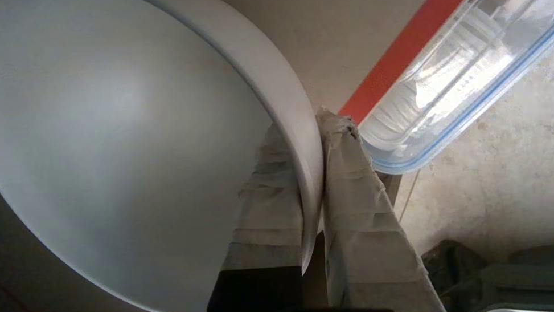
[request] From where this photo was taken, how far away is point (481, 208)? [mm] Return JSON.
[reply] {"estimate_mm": 628}
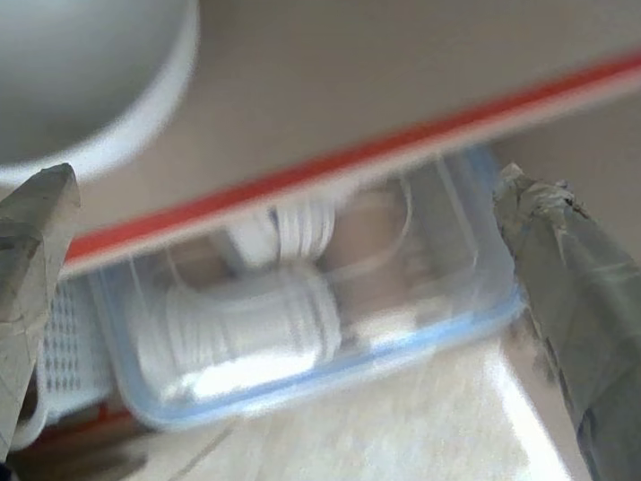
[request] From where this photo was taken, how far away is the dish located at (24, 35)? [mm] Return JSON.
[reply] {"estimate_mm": 201}
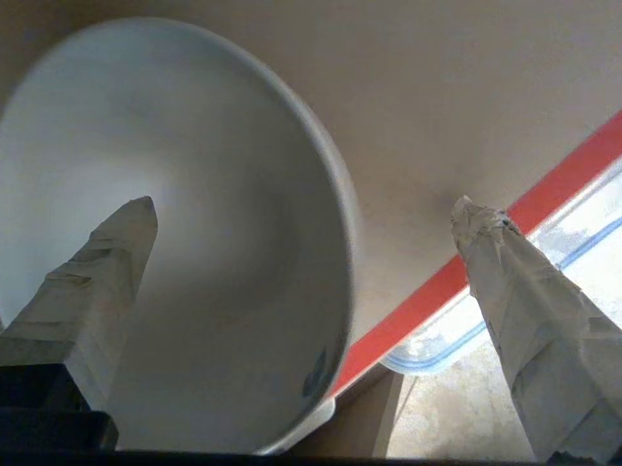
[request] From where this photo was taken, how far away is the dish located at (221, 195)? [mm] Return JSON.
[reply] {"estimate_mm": 137}
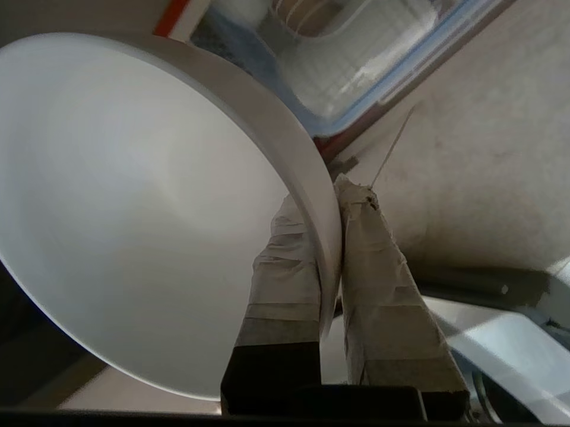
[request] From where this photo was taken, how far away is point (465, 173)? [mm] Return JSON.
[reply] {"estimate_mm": 617}
